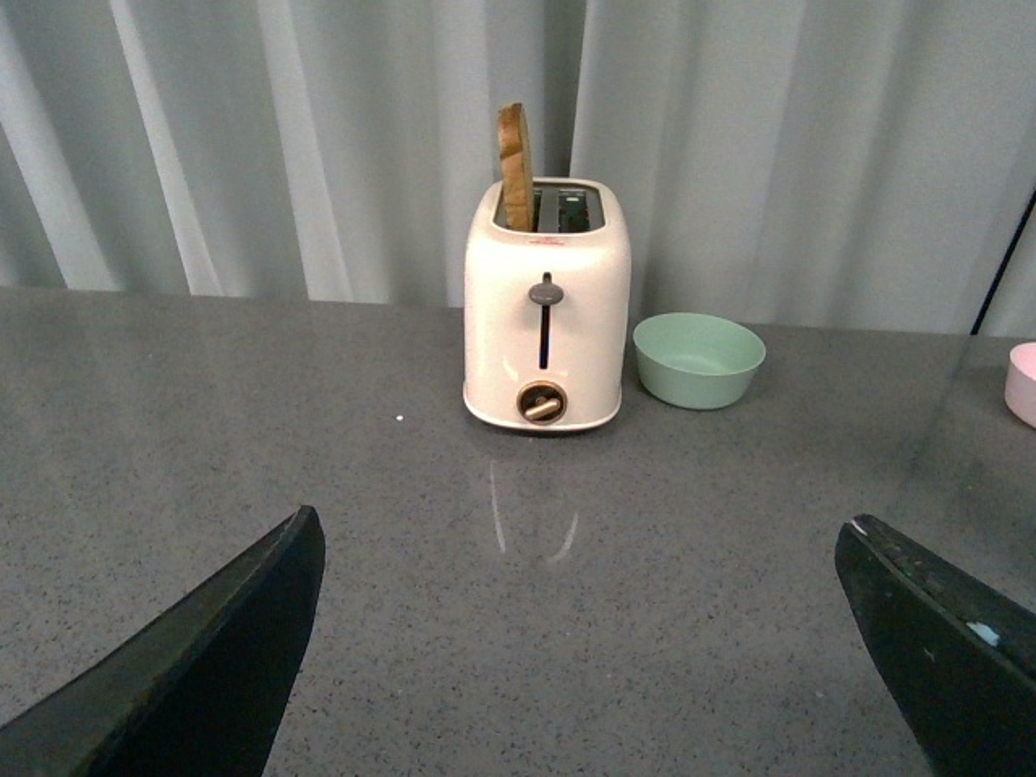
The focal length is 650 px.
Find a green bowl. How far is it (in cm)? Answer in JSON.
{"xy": [700, 360], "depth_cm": 64.9}
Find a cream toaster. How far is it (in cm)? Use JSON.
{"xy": [544, 290], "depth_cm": 44.6}
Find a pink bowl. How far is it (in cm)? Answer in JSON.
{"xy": [1020, 392], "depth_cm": 57.5}
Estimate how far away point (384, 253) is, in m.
0.750
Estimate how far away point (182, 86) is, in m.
0.648
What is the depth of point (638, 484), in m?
0.493
